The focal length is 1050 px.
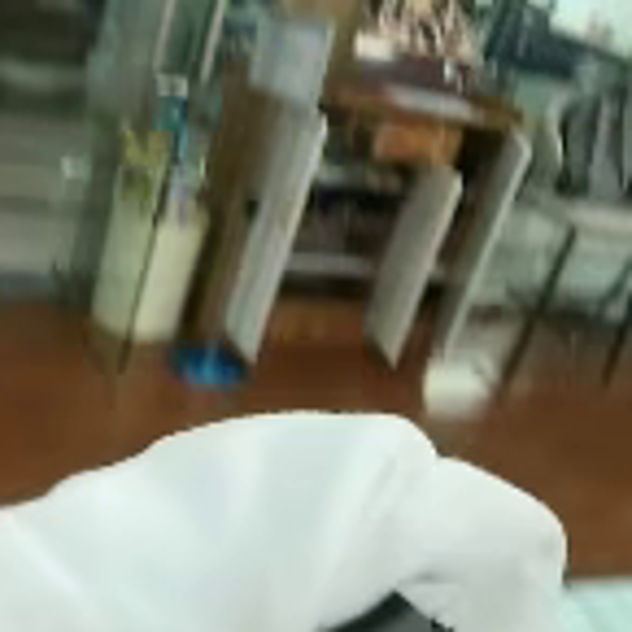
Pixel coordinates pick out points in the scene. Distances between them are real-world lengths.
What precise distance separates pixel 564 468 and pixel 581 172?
84.9 centimetres

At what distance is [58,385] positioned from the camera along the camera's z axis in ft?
8.688

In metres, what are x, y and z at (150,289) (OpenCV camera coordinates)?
(-0.461, -0.073, 2.903)

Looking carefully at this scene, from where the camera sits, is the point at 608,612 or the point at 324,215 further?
the point at 324,215

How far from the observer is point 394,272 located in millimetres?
3080

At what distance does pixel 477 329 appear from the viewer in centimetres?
354.3

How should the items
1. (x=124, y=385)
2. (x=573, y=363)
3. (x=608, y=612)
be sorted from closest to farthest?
(x=608, y=612)
(x=124, y=385)
(x=573, y=363)

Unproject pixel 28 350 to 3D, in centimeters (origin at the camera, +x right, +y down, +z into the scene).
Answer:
(-76.7, 9.3, 275.7)

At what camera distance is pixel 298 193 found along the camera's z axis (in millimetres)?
2638

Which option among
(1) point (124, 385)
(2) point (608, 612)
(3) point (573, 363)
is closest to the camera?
(2) point (608, 612)

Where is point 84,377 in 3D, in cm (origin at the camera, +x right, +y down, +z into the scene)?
(-60.7, 16.0, 272.3)

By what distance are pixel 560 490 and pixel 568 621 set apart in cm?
174.9

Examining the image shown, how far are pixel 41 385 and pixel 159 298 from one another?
457 mm

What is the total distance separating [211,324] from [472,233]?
2.618ft

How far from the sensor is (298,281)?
3121mm

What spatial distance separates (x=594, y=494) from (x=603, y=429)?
40.6cm

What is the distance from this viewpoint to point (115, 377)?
9.068ft

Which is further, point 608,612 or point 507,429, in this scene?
point 507,429

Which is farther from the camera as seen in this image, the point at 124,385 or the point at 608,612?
the point at 124,385

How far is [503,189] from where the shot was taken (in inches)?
115.29

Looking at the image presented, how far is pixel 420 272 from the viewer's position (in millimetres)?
3002

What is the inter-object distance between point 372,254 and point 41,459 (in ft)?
3.960

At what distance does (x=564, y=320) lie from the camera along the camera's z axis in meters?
3.678
